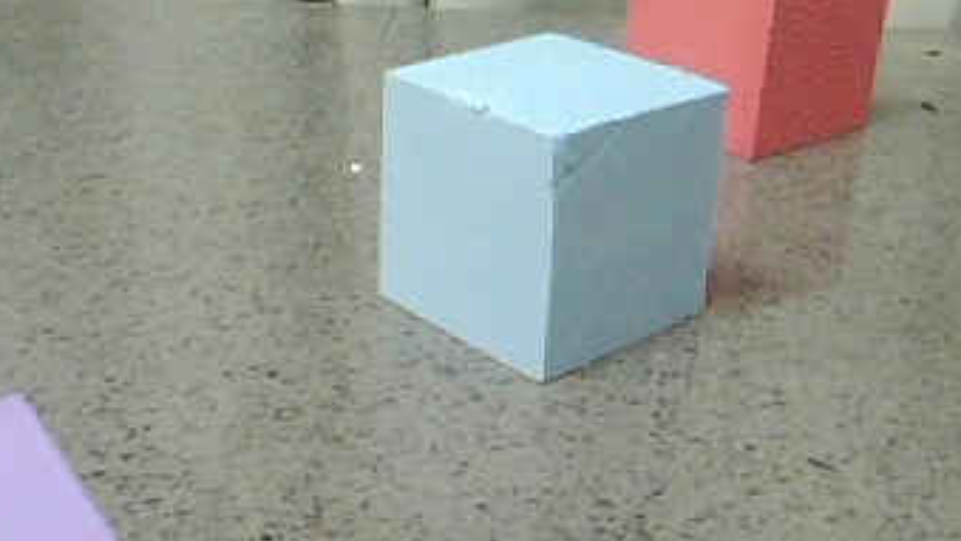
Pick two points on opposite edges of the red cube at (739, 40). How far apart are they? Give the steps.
Actual size ≈ 8.2 cm
Edges: (630, 22), (873, 62)
Size in pixels = √((873 - 630)² + (62 - 22)²) = 246 px
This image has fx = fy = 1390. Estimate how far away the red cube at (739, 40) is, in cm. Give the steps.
Distance from the camera = focal length × actual size / size in pixels = 1390 × 8.2 / 246 = 46.3 cm
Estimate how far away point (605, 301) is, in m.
0.330
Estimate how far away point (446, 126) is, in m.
0.325
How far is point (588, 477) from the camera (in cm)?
28.9
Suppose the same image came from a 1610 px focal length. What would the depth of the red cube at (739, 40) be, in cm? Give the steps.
Distance from the camera = focal length × actual size / size in pixels = 1610 × 8.2 / 246 = 53.7 cm
